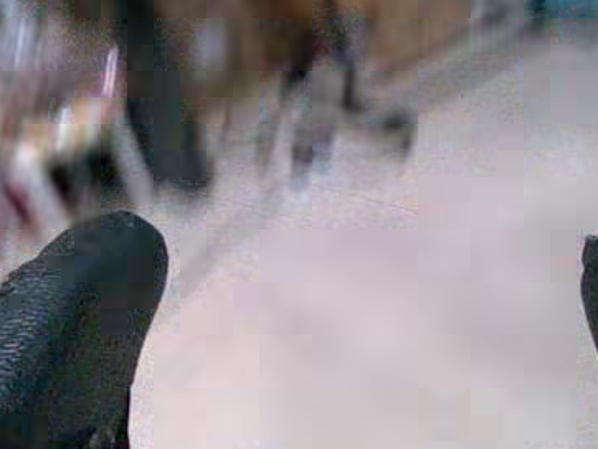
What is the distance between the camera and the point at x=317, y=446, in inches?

35.0 inches

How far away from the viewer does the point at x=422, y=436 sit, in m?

0.869 metres

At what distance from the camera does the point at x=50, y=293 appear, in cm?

7.0 centimetres

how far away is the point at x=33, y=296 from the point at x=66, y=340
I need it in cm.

0.6 centimetres

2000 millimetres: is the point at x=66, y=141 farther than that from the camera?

no

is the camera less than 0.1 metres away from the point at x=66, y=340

yes

